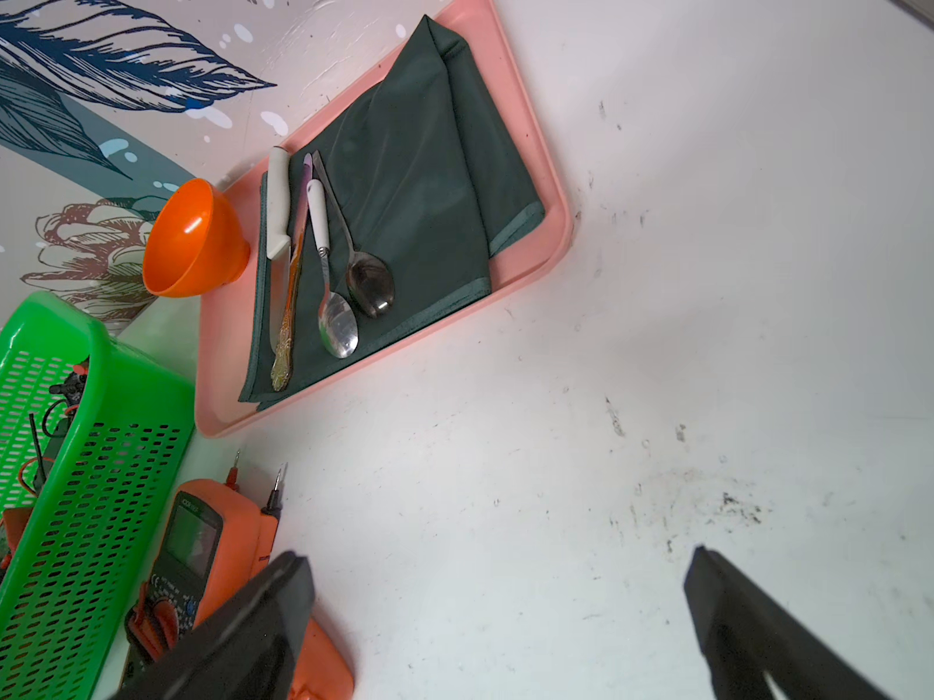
How far ahead of the fingertips is the pink tray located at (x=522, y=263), measured along the gripper's pointing direction in cm? Use a full sentence.
The gripper's remaining advance to be level with the pink tray is 19 cm.
How far ahead of the fingertips is the green basket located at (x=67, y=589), measured along the gripper's pointing direction in cm? Use a full sentence.
The gripper's remaining advance to be level with the green basket is 14 cm.
Where is the green basket vertically relative to where my hand is pointing, in the wrist camera image in cm? Use a full sentence.
Seen from the wrist camera, the green basket sits off the gripper axis vertically, at 22 cm down.
For alignment with the green basket, is a rightward move of the end effector required? Answer yes or no.
no
